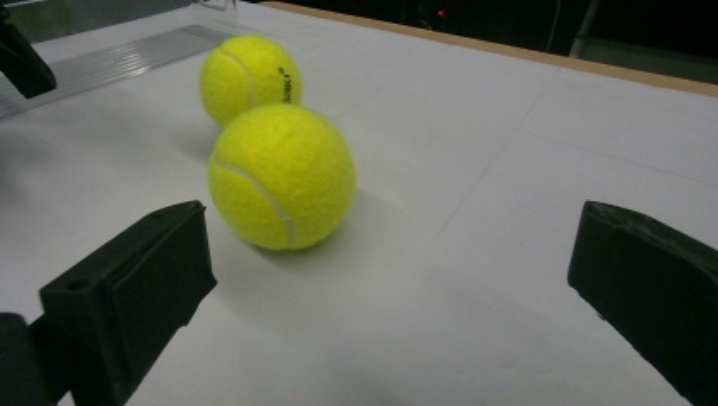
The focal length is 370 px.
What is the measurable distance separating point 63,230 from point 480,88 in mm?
315

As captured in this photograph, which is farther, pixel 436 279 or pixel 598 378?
pixel 436 279

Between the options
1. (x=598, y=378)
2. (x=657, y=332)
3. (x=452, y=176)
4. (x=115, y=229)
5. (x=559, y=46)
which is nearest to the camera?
(x=657, y=332)

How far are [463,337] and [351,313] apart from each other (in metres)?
0.05

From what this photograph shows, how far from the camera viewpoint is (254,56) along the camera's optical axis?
0.22 metres

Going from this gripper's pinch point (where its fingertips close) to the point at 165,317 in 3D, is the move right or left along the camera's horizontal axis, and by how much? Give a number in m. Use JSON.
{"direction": "left", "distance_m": 0.047}

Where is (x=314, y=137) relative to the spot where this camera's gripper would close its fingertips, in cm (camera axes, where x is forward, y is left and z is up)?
(3.6, 2.6, 3.5)

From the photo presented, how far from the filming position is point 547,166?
236 millimetres

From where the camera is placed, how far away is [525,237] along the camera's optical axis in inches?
7.43

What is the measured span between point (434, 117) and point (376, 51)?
0.496ft

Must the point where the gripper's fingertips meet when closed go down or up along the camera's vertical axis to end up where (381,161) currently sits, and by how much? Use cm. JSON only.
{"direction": "up", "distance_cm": 3.6}

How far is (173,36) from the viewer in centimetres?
42.2

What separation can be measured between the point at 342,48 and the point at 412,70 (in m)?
0.10

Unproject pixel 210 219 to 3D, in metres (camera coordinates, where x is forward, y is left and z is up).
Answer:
(0.198, 0.079, -0.008)

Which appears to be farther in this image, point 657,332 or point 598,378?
point 598,378

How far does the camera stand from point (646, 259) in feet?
0.23

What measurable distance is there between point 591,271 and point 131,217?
0.21 m

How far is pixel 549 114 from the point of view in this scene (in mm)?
289

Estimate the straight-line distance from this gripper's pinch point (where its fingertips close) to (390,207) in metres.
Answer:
0.09

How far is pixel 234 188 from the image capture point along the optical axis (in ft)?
0.47

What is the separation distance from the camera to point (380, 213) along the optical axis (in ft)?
0.66

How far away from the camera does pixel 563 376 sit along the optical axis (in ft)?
0.45

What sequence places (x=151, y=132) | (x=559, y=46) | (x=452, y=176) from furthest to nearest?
(x=559, y=46), (x=151, y=132), (x=452, y=176)

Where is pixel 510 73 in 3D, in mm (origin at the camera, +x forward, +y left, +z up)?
(348, -146, 124)

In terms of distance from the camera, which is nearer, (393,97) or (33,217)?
(33,217)

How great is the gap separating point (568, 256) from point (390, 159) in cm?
11.6

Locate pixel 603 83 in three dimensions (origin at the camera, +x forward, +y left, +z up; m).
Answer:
(0.333, -0.225, 0.110)
